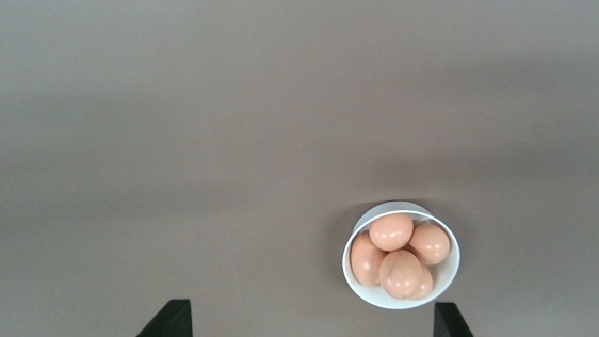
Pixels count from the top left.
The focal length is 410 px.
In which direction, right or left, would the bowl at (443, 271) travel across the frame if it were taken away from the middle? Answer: Right.
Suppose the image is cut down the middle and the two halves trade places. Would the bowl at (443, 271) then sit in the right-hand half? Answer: No.
